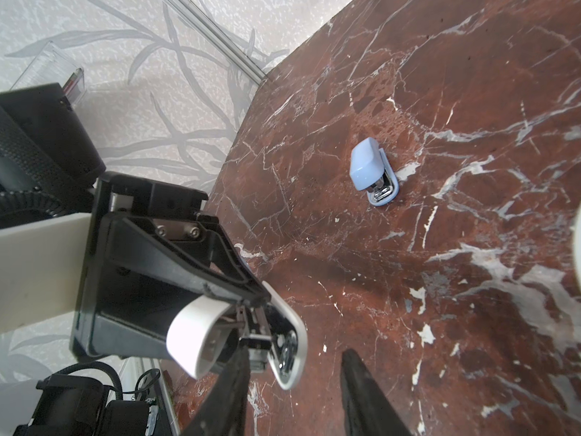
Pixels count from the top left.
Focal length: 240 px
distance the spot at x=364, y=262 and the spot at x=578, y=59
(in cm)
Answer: Approx. 18.2 cm.
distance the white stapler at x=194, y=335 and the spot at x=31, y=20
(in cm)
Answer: Approx. 77.0 cm.
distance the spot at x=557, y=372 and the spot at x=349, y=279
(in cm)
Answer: Approx. 12.6 cm.
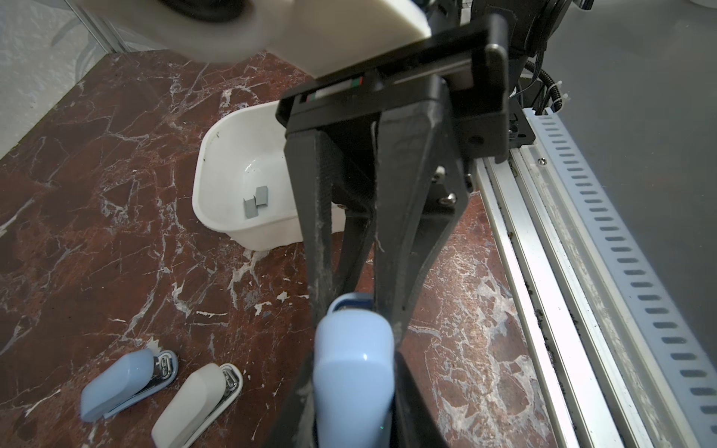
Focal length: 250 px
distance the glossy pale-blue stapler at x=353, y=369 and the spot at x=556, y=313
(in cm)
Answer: Approx. 24.1 cm.
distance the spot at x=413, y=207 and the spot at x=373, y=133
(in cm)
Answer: Approx. 3.1 cm.
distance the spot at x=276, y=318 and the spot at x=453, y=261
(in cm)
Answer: Approx. 18.2 cm.
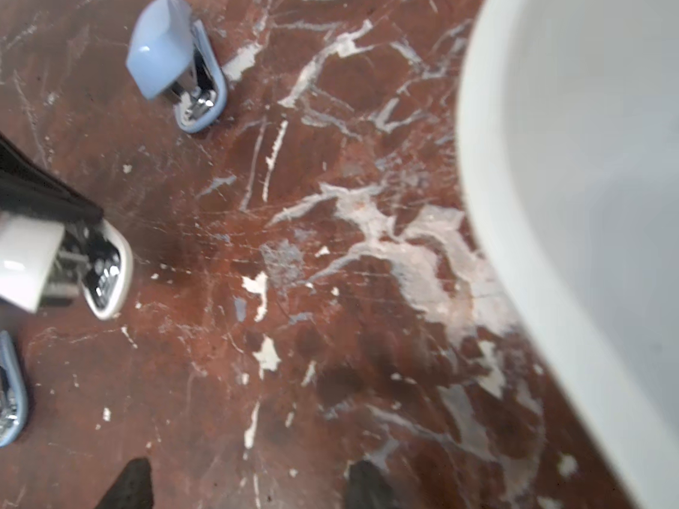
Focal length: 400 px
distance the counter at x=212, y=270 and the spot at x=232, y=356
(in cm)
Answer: Approx. 3.4 cm.
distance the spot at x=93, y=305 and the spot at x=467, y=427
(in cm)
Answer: Approx. 11.9 cm.
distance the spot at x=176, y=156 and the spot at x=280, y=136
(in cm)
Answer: Approx. 5.8 cm.
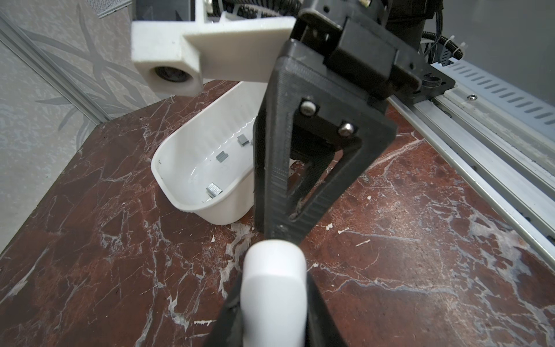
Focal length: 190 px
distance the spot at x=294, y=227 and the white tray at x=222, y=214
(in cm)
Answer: Approx. 14.3 cm.
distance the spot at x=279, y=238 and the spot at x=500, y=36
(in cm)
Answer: Approx. 48.6 cm.
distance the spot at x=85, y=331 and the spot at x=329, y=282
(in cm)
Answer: Approx. 27.6 cm.
